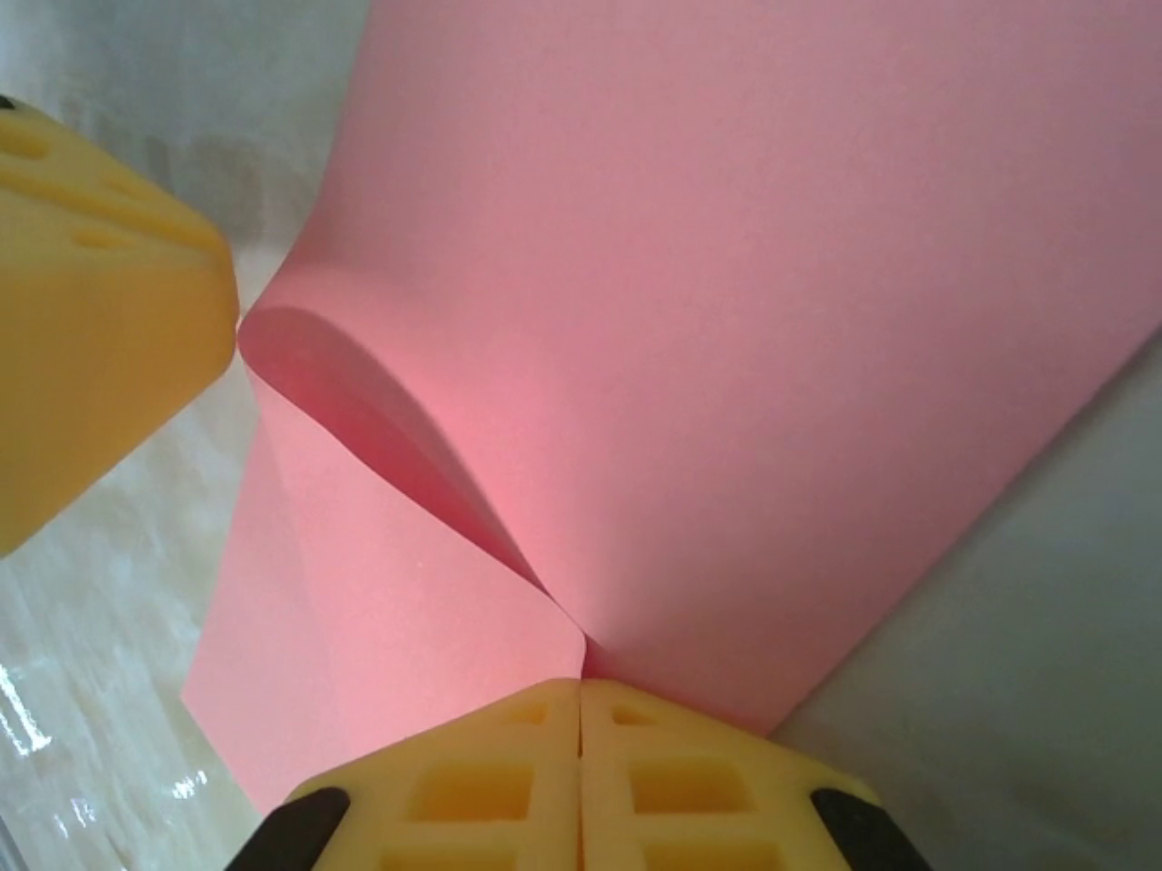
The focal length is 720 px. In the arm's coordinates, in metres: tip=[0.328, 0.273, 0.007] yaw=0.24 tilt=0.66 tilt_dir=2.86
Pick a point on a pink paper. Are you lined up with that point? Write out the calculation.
Pink paper: at (703, 300)
Going straight down, the gripper lands at: (586, 712)
Offset right in the picture ≈ 0.017 m
Offset up in the picture ≈ 0.052 m
Picture right, in the arm's axes = (cos(yaw), sin(yaw)) = (cos(0.24), sin(0.24)) = (0.971, 0.238)
Picture up, in the arm's axes = (-sin(yaw), cos(yaw)) = (-0.238, 0.971)
Move = offset right * picture right + offset up * picture up = 0.017 * (0.971, 0.238) + 0.052 * (-0.238, 0.971) = (0.004, 0.055) m
Target = tip + move = (0.328, 0.273) + (0.004, 0.055) = (0.332, 0.328) m
Length of the move = sqrt(0.004^2 + 0.055^2) = 0.055 m
Lined up (within 0.02 m)? 0.055 >= 0.02, so no
